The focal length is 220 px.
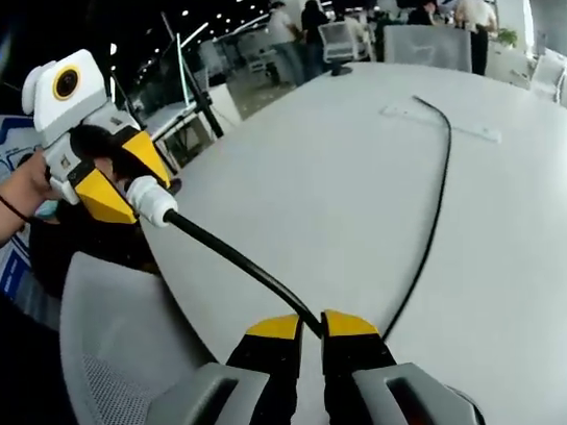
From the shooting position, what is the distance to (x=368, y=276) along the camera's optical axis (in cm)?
22.9

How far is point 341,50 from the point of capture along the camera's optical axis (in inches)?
87.04

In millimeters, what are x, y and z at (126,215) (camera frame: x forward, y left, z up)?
(100, 88, -2)

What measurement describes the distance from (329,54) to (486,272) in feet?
10.091

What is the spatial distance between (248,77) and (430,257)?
16.800ft

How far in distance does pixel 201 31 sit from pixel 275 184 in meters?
5.405

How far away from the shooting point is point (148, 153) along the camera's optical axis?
119 mm

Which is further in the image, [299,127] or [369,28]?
[369,28]

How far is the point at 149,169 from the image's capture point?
116 millimetres

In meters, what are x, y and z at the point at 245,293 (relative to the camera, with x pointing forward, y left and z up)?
(0.272, 0.051, -0.105)

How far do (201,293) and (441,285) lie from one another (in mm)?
313

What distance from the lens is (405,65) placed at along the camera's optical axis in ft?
2.418

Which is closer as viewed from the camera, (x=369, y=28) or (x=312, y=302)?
(x=312, y=302)

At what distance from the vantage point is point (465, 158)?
0.281m

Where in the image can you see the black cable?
(231, 254)

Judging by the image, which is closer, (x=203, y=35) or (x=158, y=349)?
(x=158, y=349)

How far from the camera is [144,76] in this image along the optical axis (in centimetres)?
331.8

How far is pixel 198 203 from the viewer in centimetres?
45.7
